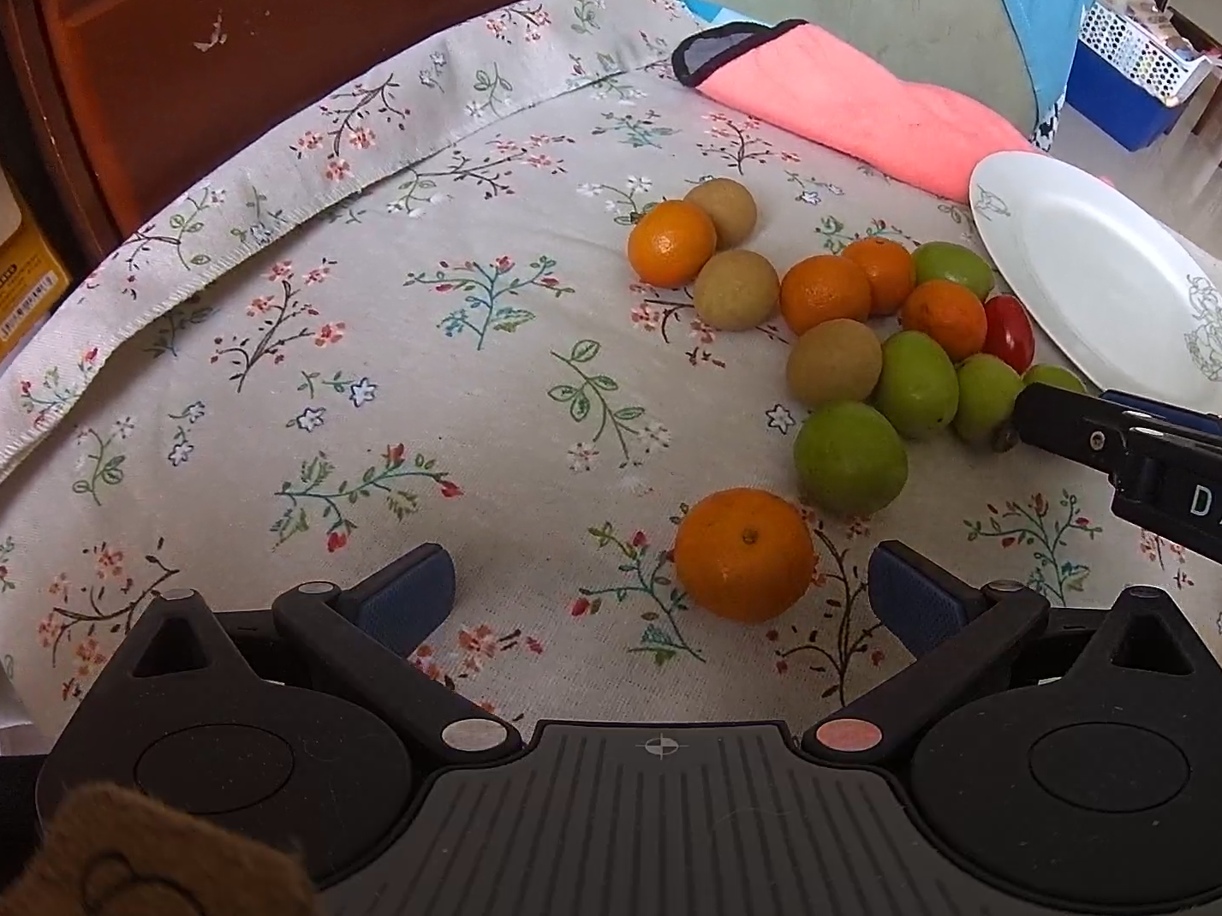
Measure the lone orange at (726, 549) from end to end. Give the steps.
True size ~ 3.5 cm
Edges: (675, 535), (814, 574)
Apparent size = sqrt((814 - 675)**2 + (574 - 535)**2) = 144 px
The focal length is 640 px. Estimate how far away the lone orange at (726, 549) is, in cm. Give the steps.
Distance from the camera = focal length * true size / apparent size = 640 * 3.5 / 144 = 15.6 cm
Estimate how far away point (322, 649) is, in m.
0.074
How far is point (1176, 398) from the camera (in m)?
0.234
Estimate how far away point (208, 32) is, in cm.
17.3
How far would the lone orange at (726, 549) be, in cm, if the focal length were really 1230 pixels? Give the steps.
Distance from the camera = focal length * true size / apparent size = 1230 * 3.5 / 144 = 29.9 cm
